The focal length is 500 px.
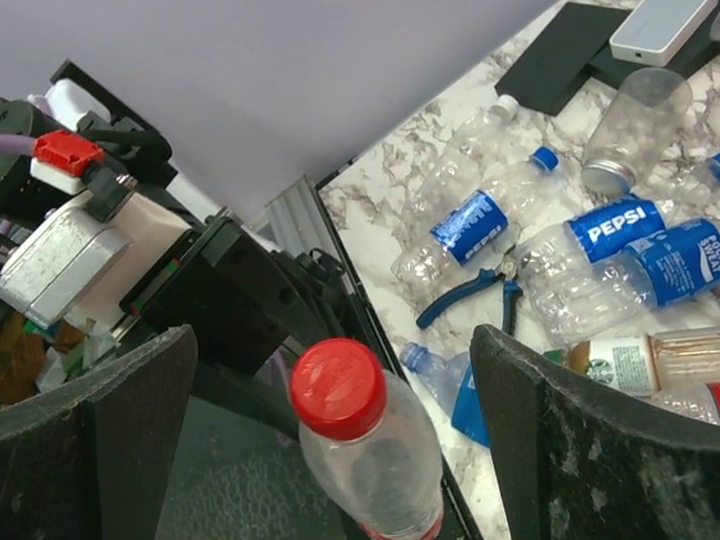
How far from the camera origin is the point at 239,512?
635mm

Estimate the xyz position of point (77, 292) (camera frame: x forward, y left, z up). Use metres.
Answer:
(0.177, 0.102, -0.008)

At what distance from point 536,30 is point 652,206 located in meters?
0.391

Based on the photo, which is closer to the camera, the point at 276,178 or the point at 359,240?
the point at 359,240

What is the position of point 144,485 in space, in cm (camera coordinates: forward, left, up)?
(11.1, 4.8, -4.8)

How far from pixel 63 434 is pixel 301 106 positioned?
75.8 cm

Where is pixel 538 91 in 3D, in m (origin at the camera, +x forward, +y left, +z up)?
(0.653, -0.233, 0.234)

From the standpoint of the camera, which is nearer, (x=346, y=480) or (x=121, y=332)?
(x=346, y=480)

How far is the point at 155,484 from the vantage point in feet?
0.382

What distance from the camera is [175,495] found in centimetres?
70.5

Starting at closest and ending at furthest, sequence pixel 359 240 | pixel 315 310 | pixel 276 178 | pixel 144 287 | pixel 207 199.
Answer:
pixel 144 287 → pixel 315 310 → pixel 207 199 → pixel 359 240 → pixel 276 178

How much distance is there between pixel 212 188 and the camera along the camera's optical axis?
83.8 centimetres

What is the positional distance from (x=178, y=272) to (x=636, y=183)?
0.484 metres

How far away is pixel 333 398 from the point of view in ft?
0.526

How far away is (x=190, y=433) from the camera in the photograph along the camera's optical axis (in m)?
0.748

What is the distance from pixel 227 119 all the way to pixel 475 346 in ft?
2.312

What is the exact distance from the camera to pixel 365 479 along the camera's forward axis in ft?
0.619

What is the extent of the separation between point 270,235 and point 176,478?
403 mm

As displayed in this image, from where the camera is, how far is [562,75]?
2.109 feet

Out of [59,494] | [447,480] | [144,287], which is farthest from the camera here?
[447,480]

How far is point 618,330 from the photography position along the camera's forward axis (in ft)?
1.622

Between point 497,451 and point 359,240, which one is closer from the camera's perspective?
point 497,451
